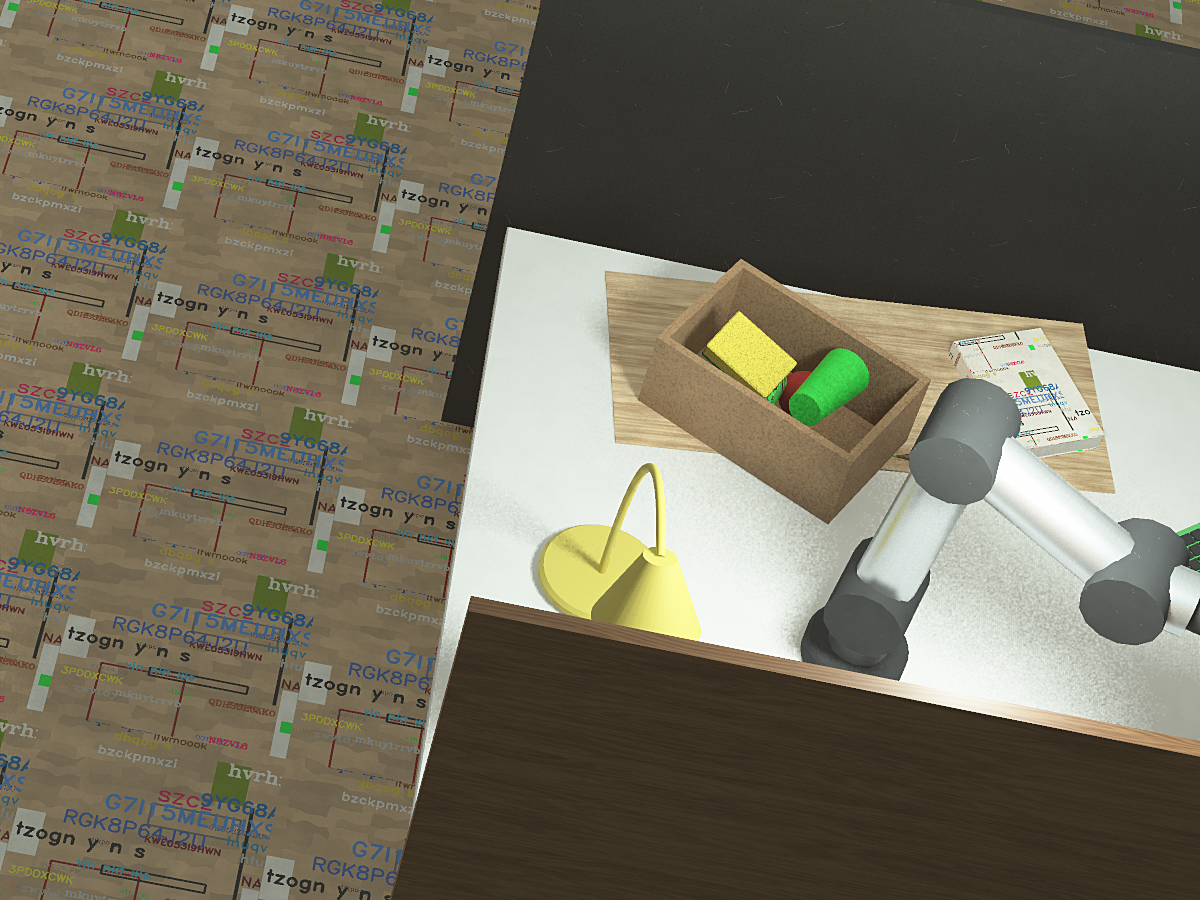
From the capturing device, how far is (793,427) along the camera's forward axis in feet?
13.240

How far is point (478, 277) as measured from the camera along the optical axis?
489.1 cm

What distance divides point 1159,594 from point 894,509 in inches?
12.97

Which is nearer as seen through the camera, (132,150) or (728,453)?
(728,453)

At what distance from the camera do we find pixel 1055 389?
4.306 m

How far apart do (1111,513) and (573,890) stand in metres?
1.075

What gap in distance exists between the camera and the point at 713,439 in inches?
162.77

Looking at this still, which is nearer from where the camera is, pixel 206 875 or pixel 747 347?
pixel 747 347

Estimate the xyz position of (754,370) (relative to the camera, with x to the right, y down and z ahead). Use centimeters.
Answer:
(19.6, -10.1, 409.2)

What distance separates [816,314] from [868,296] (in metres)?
0.684

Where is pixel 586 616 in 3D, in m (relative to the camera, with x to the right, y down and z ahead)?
(-0.016, 0.202, 3.903)

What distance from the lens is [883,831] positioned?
3369mm

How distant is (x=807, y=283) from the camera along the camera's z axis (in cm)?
483.7

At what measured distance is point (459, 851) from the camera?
11.368ft

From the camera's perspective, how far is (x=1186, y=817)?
3.304 meters

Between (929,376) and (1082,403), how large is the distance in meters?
0.207
